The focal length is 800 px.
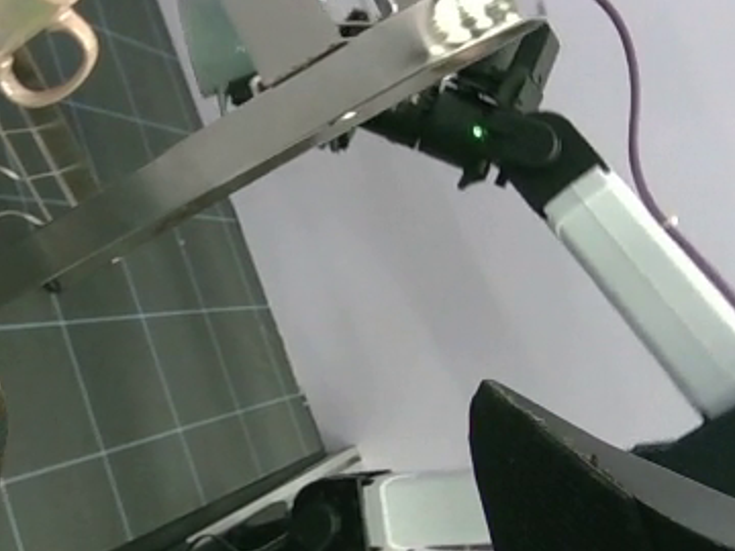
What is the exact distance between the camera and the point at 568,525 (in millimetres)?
111

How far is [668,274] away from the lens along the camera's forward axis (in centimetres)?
55.5

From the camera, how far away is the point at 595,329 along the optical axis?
34.73 inches

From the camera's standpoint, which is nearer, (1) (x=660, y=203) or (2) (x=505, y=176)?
(2) (x=505, y=176)

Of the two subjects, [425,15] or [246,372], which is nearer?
[425,15]

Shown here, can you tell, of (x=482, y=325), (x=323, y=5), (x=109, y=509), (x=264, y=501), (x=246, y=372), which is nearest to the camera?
(x=323, y=5)

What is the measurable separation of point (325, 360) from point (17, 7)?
0.610 m

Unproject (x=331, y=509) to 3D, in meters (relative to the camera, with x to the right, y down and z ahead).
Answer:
(-0.029, 0.183, 0.624)

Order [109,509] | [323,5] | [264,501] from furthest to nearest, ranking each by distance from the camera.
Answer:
1. [264,501]
2. [109,509]
3. [323,5]

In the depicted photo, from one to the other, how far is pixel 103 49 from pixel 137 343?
0.338 m

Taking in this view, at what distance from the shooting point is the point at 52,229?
0.298 m

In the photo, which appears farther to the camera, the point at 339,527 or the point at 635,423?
the point at 635,423

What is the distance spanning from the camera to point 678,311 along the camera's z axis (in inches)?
21.64

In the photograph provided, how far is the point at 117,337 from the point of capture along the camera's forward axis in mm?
665

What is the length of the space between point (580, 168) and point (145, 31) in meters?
0.574

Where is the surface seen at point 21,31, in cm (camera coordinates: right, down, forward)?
(-21.9, -15.6, 48.9)

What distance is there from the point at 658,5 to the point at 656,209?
0.203 meters

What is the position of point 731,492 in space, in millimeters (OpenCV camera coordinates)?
(216, 131, 506)

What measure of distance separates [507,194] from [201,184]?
2.187 feet

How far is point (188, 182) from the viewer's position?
0.920 ft

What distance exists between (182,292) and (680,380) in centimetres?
45.4

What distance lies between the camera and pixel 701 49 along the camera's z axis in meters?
0.843

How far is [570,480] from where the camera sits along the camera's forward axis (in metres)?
0.111
